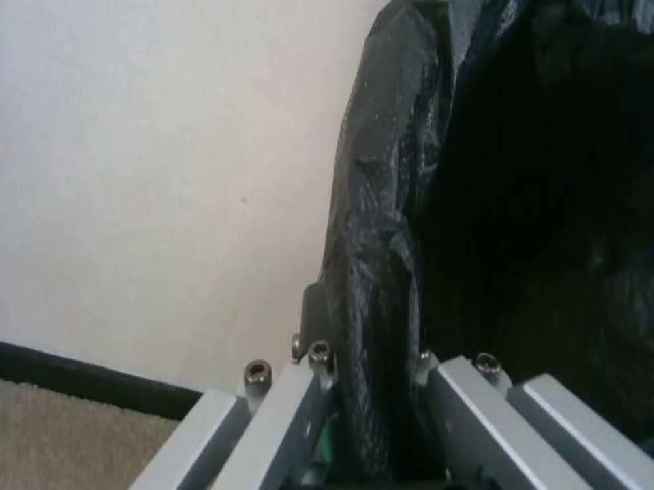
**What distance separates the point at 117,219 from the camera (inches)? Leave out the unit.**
15.2

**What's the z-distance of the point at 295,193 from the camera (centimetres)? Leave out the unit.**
38.5

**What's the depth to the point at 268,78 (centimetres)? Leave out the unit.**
32.4

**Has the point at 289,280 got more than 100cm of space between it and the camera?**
No

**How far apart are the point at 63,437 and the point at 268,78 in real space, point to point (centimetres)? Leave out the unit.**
47.8

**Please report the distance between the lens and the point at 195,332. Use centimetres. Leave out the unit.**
47.3

